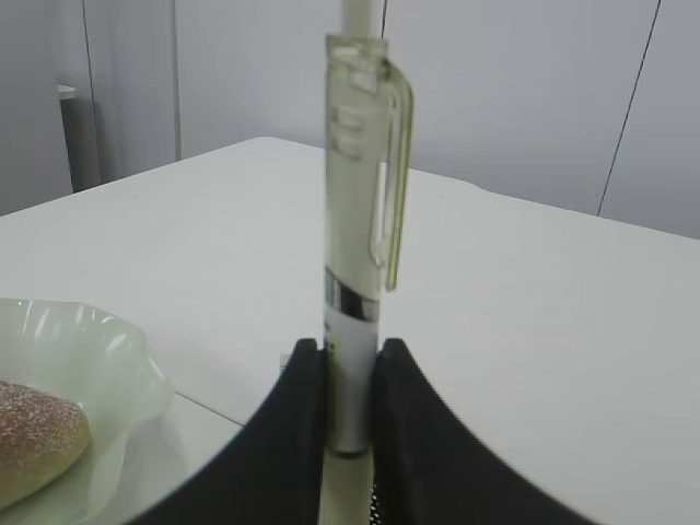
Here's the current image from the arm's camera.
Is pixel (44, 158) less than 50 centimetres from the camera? no
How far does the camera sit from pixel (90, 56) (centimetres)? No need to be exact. Estimated at 126 centimetres.
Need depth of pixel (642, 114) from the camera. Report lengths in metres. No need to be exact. The camera is 0.77 metres from pixel (642, 114).
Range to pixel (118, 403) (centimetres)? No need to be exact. 33 centimetres or so.
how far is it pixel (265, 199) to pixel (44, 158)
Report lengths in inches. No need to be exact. That's roughly 28 inches.
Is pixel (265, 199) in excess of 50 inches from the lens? no
